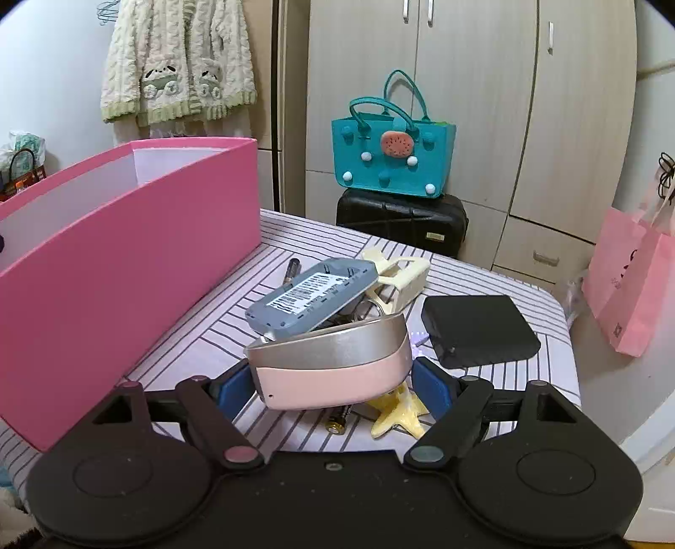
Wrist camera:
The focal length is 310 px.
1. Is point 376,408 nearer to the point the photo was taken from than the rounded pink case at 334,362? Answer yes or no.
No.
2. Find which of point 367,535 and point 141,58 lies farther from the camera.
point 141,58
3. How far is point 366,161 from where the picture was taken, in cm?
79.6
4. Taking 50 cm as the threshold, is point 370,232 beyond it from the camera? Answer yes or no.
Yes.
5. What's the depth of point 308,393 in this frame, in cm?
11.2
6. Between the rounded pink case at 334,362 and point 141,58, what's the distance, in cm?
110.9
